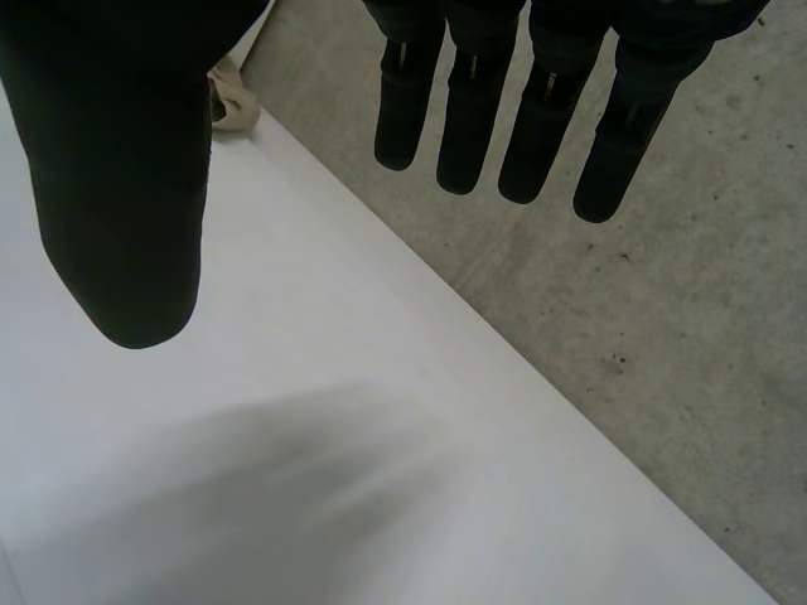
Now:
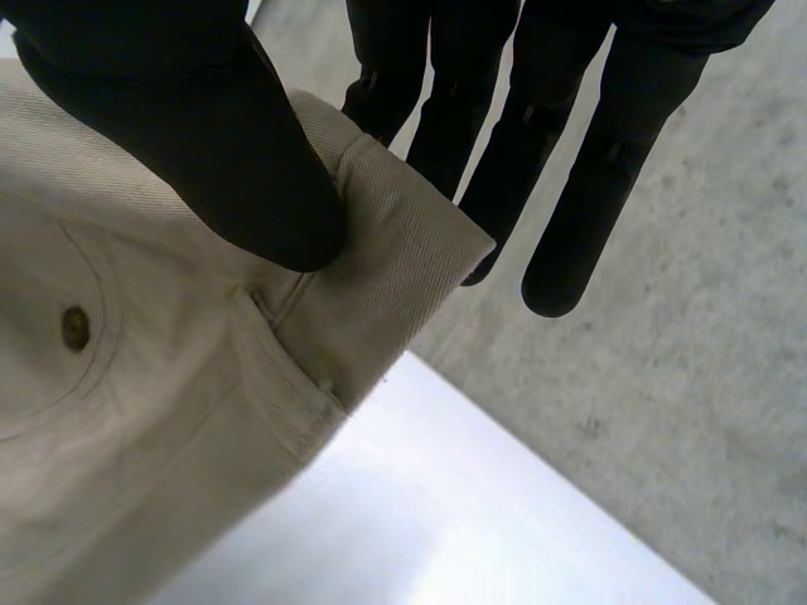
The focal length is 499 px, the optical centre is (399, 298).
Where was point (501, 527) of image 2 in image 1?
[503, 425]
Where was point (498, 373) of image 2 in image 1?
[524, 301]
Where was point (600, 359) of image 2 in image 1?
[634, 291]
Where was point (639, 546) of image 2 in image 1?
[652, 487]
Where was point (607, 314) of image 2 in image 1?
[647, 243]
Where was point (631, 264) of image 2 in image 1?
[680, 190]
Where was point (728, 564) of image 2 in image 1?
[747, 516]
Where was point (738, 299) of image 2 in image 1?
[797, 232]
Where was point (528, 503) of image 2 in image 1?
[537, 418]
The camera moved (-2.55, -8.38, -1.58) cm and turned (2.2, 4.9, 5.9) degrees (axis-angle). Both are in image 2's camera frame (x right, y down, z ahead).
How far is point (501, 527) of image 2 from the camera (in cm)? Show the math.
Same point in image 1: (503, 425)
Lens distortion: small
With the camera's turn undone = (503, 425) rotated by (-2.2, -4.9, -5.9) degrees = (473, 434)
Disparity in y = 434 − 527 = -93 px
Pixels from centre = 434 − 298 = 136 px
Depth = (focal length × move down − pixels from centre × move ahead) ÷ disparity = (499 × (-8.38) − 136 × (-1.58)) ÷ (-93) = (-4181.62 − (-214.88)) ÷ (-93) = -3966.74 ÷ (-93) = 42.7 cm
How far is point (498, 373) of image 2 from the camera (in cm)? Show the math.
Same point in image 1: (524, 301)
Lens distortion: small
With the camera's turn undone = (524, 301) rotated by (-2.2, -4.9, -5.9) degrees = (480, 309)
Disparity in y = 309 − 373 = -64 px
Pixels from centre = 309 − 298 = 11 px
Depth = (focal length × move down − pixels from centre × move ahead) ÷ disparity = (499 × (-8.38) − 11 × (-1.58)) ÷ (-64) = (-4181.62 − (-17.38)) ÷ (-64) = -4164.24 ÷ (-64) = 65.1 cm
